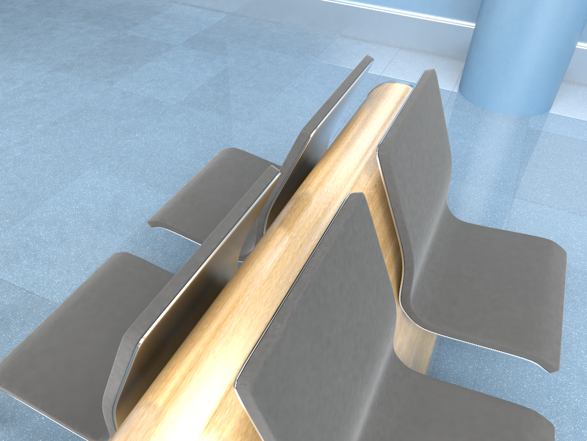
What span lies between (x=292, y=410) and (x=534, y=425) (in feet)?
2.32

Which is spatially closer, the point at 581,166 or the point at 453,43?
the point at 581,166

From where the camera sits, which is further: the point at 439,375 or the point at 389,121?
the point at 439,375

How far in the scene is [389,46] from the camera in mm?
3843

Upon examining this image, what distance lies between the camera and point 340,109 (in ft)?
5.00

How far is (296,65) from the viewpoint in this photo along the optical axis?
3.54 meters

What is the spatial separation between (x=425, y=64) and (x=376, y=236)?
2.89m

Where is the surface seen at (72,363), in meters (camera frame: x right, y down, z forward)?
(-0.55, 0.35, 1.27)

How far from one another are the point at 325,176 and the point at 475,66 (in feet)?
7.51

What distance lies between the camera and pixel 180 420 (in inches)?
29.9

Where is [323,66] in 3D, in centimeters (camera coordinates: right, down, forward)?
(21, -107, 354)

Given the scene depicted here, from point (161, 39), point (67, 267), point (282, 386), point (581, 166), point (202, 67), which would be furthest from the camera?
point (161, 39)

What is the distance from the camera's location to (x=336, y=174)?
1243 mm

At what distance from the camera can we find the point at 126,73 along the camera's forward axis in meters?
3.36

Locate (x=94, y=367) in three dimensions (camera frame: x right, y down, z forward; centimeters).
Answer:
(-50, 37, 127)

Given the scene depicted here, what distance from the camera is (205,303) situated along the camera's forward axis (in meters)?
1.23

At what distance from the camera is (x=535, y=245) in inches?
64.4

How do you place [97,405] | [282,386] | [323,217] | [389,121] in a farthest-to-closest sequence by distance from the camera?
[389,121] > [97,405] > [323,217] > [282,386]

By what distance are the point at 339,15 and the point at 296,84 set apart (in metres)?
0.93

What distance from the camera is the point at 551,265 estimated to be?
5.16 feet

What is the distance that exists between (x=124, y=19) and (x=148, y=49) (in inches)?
25.4

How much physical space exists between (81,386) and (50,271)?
935mm

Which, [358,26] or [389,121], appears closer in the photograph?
[389,121]
